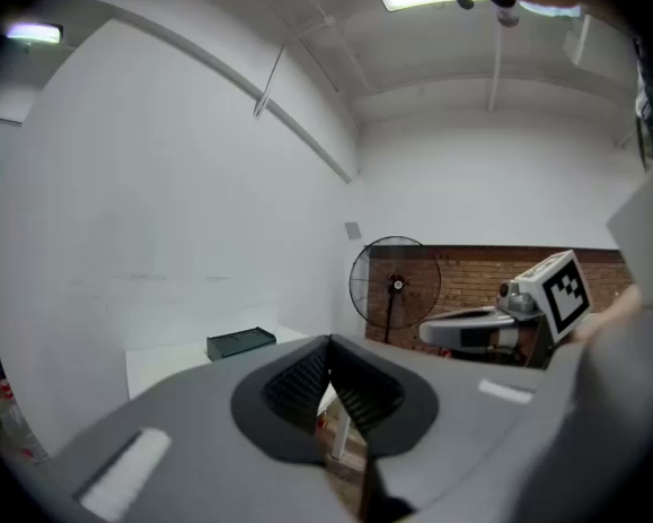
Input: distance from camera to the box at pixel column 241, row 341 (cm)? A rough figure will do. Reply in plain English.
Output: 59 cm or so.
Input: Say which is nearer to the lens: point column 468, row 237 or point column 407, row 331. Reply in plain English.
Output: Point column 468, row 237 is nearer.
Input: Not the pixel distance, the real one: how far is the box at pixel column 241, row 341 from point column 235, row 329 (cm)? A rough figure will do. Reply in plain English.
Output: roughly 23 cm
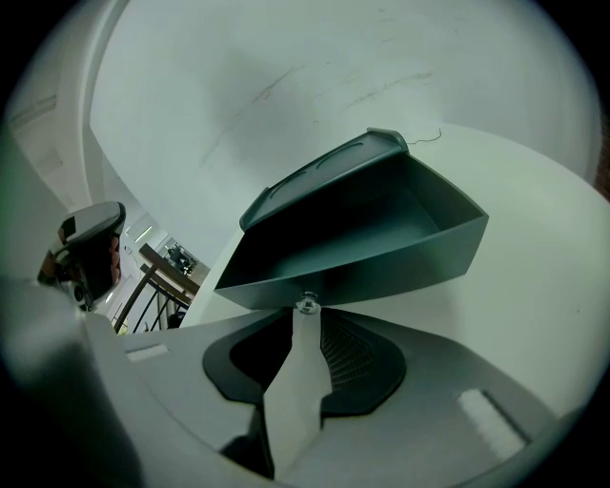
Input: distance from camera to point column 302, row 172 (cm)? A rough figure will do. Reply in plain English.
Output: 25 cm or so.
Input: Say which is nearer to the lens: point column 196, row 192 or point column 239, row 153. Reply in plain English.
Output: Point column 239, row 153 is nearer.
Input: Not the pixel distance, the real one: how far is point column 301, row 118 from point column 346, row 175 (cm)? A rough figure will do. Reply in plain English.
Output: roughly 30 cm
